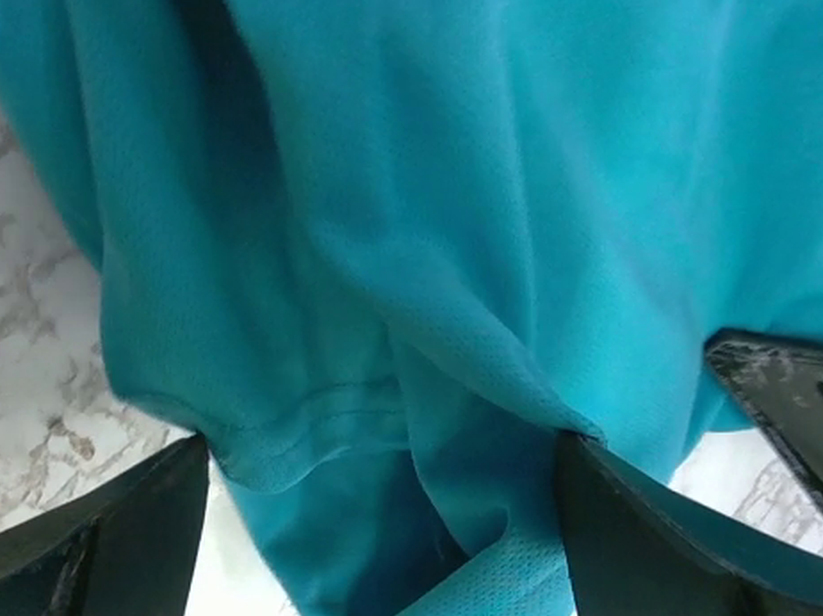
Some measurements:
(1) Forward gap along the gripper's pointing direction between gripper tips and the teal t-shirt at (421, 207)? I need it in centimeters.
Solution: 1.5
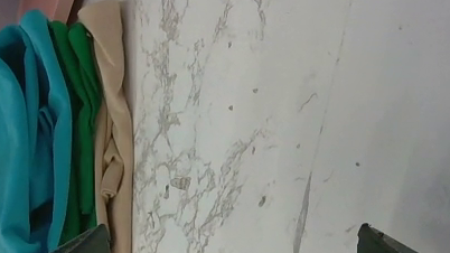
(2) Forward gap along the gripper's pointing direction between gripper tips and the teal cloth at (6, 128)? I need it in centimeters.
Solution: 18.6
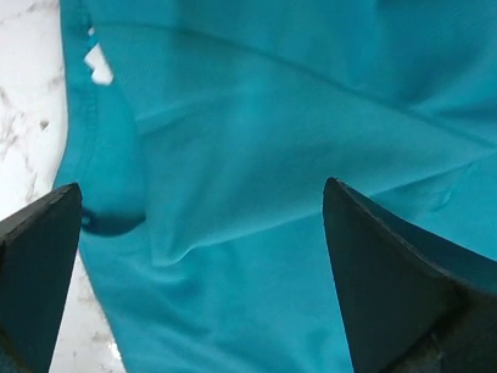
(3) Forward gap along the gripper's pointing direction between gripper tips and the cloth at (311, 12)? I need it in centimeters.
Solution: 6.9
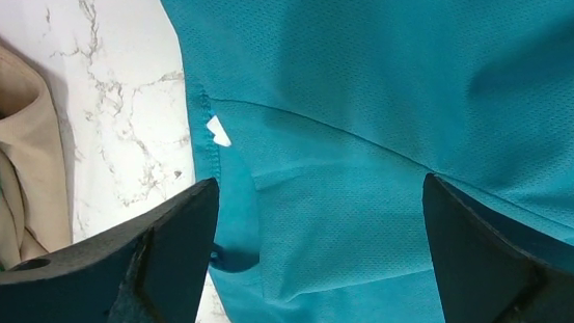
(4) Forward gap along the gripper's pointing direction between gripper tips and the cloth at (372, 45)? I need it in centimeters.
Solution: 4.6
